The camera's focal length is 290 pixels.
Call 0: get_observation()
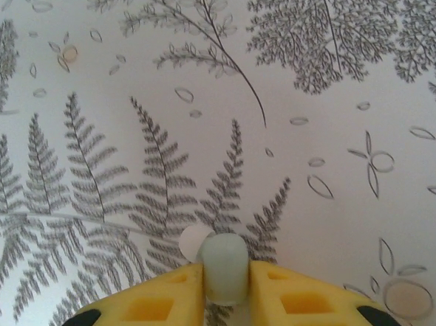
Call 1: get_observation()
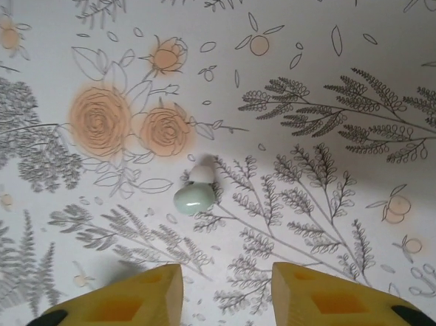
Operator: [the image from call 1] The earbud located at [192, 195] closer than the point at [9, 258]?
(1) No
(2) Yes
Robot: (2)
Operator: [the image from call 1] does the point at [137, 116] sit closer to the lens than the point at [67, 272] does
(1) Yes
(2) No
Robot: (1)
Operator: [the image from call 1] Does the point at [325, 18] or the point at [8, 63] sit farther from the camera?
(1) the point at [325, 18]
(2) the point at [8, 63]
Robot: (2)
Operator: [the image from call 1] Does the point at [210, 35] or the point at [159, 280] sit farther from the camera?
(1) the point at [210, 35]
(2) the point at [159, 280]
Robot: (1)
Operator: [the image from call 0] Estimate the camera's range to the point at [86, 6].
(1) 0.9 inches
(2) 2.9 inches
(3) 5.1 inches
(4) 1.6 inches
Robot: (3)
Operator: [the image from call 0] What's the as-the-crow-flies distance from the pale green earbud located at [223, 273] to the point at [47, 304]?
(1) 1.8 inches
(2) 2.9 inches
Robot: (2)
